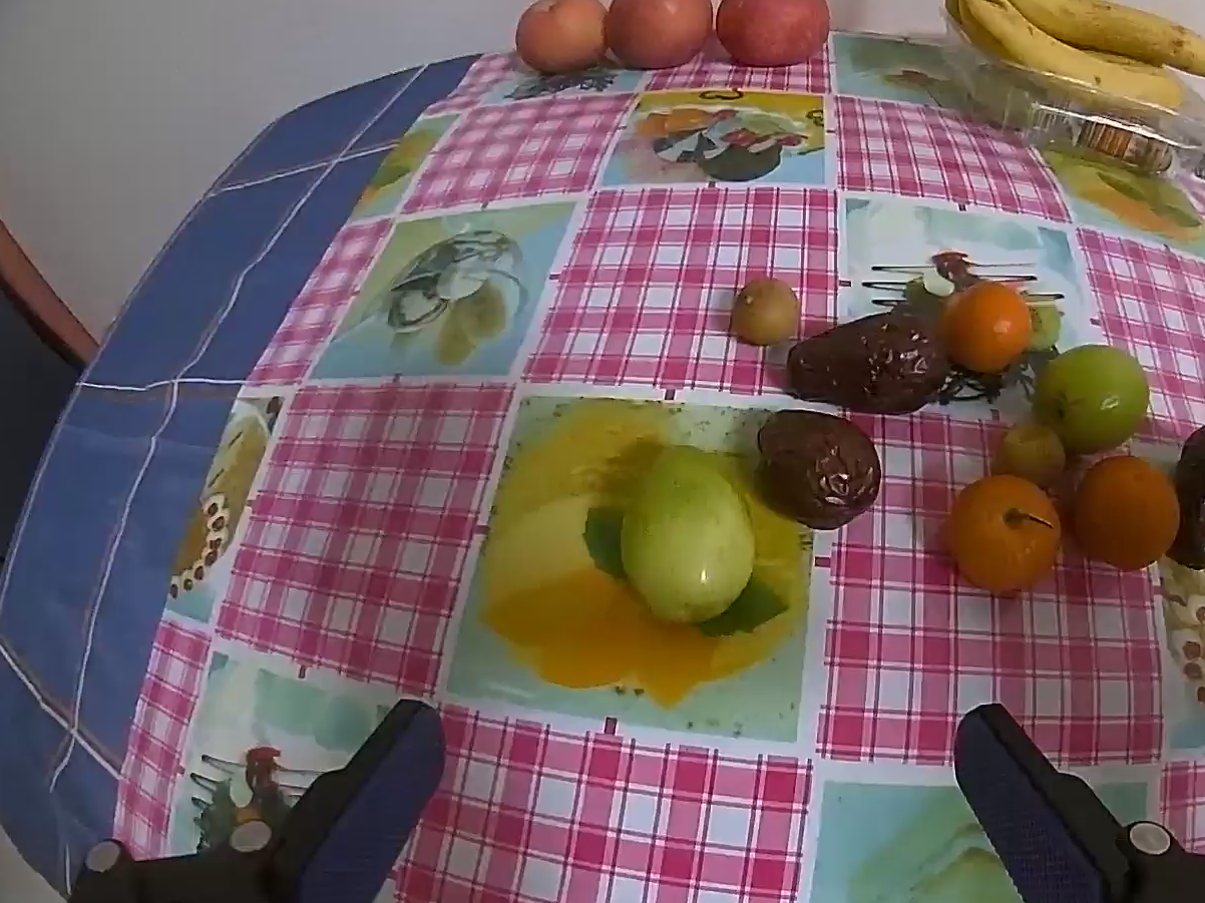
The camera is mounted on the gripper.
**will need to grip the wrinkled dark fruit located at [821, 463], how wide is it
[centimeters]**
3.7 centimeters.

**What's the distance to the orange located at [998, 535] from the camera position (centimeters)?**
16.3 centimeters.

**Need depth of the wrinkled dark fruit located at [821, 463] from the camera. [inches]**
6.9 inches.

